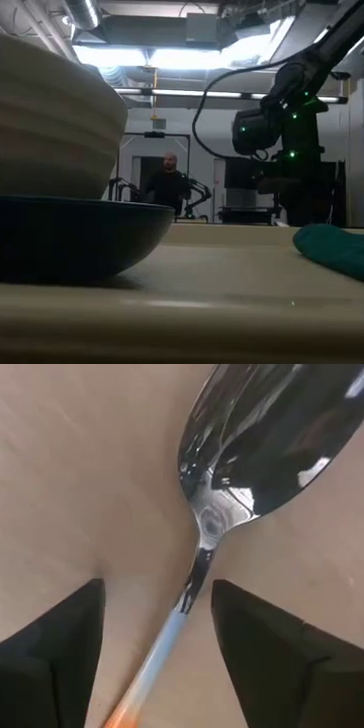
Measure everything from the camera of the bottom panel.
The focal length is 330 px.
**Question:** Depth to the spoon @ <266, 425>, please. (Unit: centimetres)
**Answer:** approximately 8.3 centimetres

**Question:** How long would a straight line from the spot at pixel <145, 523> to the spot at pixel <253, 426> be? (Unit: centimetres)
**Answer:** approximately 3.5 centimetres

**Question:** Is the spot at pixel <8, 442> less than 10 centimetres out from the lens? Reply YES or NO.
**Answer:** YES

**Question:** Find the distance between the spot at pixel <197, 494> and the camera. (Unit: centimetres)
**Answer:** approximately 8.7 centimetres

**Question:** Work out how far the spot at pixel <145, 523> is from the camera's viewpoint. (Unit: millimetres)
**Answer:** approximately 87 millimetres

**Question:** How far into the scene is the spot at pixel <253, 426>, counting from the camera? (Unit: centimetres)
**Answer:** approximately 8.2 centimetres

